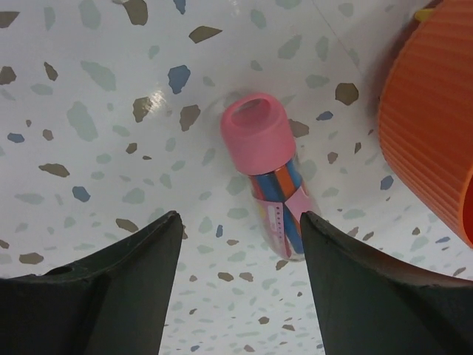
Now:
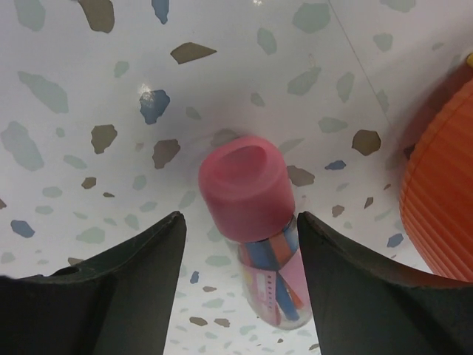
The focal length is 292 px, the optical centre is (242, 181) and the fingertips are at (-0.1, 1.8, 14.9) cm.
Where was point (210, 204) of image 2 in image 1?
[230, 147]
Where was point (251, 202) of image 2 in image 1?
[259, 139]
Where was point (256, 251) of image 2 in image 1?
[265, 184]
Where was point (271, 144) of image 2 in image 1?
[273, 97]
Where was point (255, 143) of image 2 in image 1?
[260, 96]
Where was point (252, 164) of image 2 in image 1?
[260, 112]
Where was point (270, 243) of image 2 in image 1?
[278, 176]
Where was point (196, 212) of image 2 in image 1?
[216, 169]
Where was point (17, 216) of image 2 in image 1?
[77, 182]
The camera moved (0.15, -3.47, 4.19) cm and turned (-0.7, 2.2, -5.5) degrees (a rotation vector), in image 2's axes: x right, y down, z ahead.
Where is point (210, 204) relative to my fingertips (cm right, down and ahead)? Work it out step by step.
Match in image 1: (230, 147)
Lens distortion: small
With the camera's turn undone = (230, 147) rotated by (0.7, -2.2, 5.5) degrees = (222, 142)
Disparity in y = 142 − 204 = -62 px
Pixels from centre = 142 − 181 = -39 px
Depth = (focal length × move down − pixels from centre × move ahead) ÷ disparity = (292 × (-3.47) − (-39) × 4.19) ÷ (-62) = (-1013.24 − (-163.41)) ÷ (-62) = -849.83 ÷ (-62) = 13.7 cm
Right of the camera = (x − centre x) × depth ÷ focal length = (210 − 242) × 13.7 ÷ 292 = -1.5 cm
Down from the camera = (y − centre y) × depth ÷ focal length = (204 − 181) × 13.7 ÷ 292 = 1.1 cm
From the fingertips = (right, down, depth) − fingertips = (-1.5, 1.1, 13.7) − (-0.1, 1.8, 14.9) = (-1.4, -0.7, -1.2) cm
Between the fingers? maybe
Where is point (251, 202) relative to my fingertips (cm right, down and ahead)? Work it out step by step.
Match in image 1: (259, 139)
Lens distortion: small
With the camera's turn undone = (259, 139) rotated by (0.7, -2.2, 5.5) degrees = (252, 137)
Disparity in y = 137 − 202 = -65 px
Pixels from centre = 137 − 181 = -44 px
Depth = (focal length × move down − pixels from centre × move ahead) ÷ disparity = (292 × (-3.47) − (-44) × 4.19) ÷ (-65) = (-1013.24 − (-184.36)) ÷ (-65) = -828.88 ÷ (-65) = 12.8 cm
Right of the camera = (x − centre x) × depth ÷ focal length = (251 − 242) × 12.8 ÷ 292 = 0.4 cm
Down from the camera = (y − centre y) × depth ÷ focal length = (202 − 181) × 12.8 ÷ 292 = 0.9 cm
From the fingertips = (right, down, depth) − fingertips = (0.4, 0.9, 12.8) − (-0.1, 1.8, 14.9) = (0.5, -0.9, -2.1) cm
Between the fingers? no
